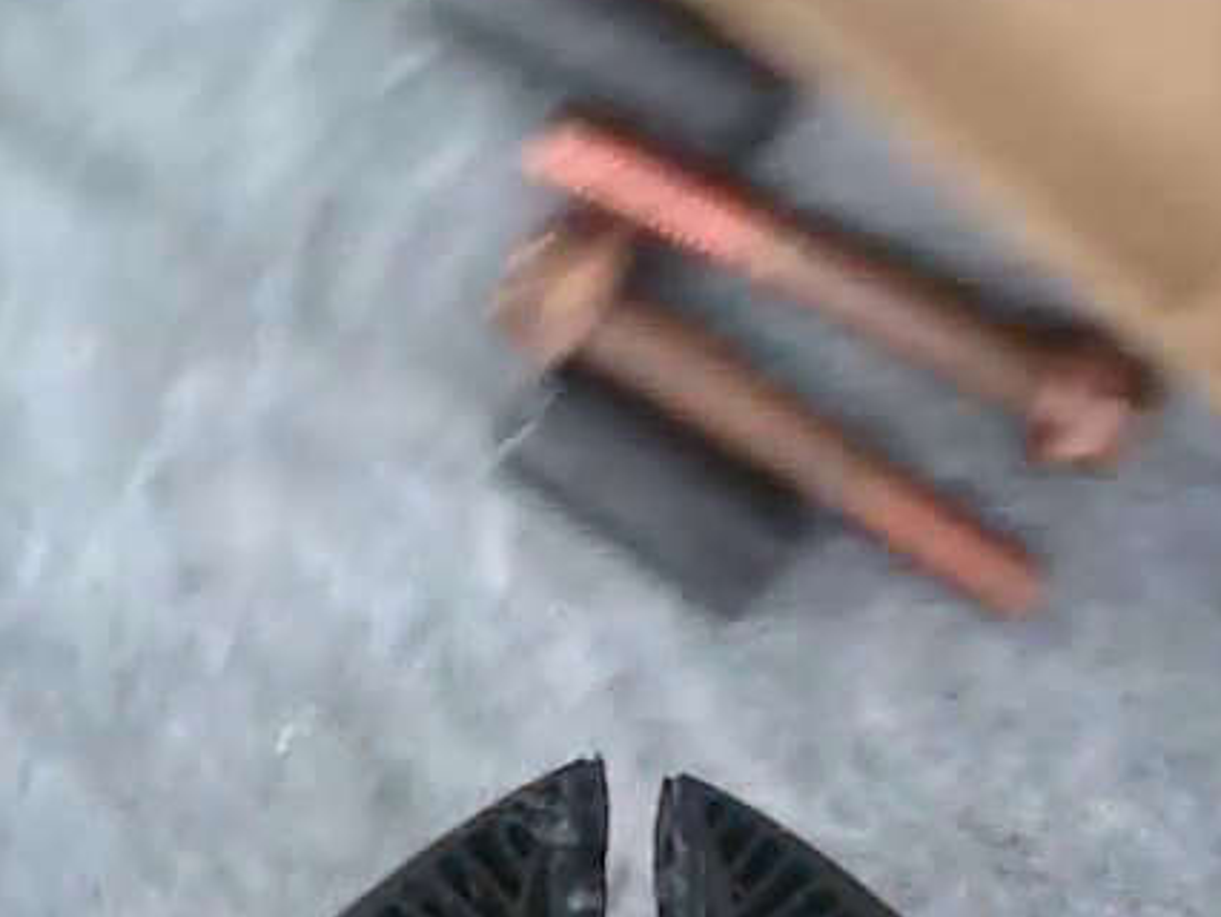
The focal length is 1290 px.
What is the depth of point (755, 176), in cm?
15.4
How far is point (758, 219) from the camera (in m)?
0.15
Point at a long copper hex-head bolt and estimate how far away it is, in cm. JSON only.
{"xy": [563, 305], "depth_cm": 14.3}
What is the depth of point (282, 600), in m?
0.17
